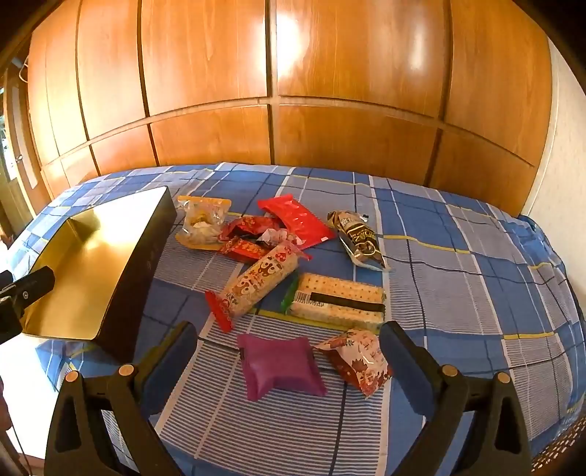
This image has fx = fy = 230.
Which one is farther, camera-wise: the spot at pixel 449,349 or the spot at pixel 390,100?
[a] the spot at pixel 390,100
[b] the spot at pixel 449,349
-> [a] the spot at pixel 390,100
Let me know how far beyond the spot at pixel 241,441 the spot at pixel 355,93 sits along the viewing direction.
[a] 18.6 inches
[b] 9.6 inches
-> [b] 9.6 inches
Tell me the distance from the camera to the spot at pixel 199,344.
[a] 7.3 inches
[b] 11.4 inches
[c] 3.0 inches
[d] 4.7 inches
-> [a] 7.3 inches
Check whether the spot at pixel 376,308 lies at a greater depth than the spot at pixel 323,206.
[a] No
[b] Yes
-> [a] No
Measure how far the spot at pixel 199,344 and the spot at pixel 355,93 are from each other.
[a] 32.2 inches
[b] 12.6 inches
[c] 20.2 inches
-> [c] 20.2 inches
